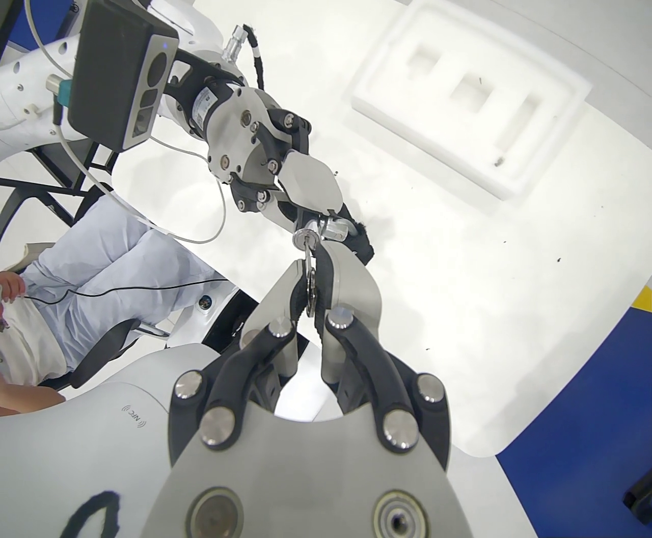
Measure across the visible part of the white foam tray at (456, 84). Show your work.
Physical span ≈ 21.8 cm
Opposite edges: (432, 154), (508, 31)
Span in the image = sqrt((508 - 432)^2 + (154 - 31)^2) = 145 px
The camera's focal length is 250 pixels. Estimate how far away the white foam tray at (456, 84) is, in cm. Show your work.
Distance = focal length * physical span / span in the image = 250 * 21.8 / 145 = 37.6 cm
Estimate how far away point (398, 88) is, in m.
0.37
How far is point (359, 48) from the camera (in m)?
0.41
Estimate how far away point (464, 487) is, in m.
1.03
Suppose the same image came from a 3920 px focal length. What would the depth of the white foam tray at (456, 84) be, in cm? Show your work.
Distance = focal length * physical span / span in the image = 3920 * 21.8 / 145 = 589.4 cm
